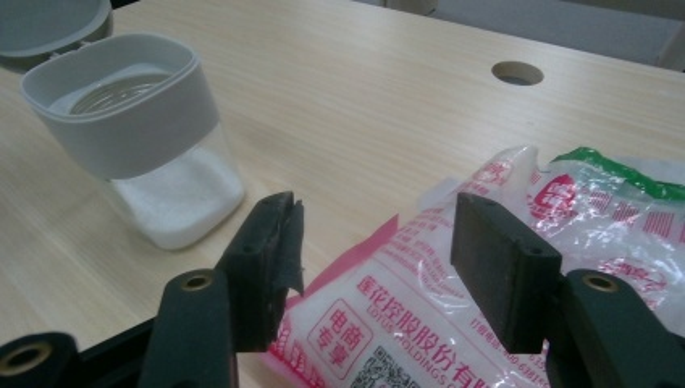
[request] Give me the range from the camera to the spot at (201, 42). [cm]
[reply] 44.0 cm
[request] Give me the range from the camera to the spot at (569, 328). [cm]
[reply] 6.5 cm
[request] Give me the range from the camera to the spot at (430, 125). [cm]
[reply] 31.0 cm
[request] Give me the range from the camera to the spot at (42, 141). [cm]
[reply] 30.9 cm
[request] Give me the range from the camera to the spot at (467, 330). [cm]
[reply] 13.3 cm
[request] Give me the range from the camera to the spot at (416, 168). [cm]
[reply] 27.3 cm
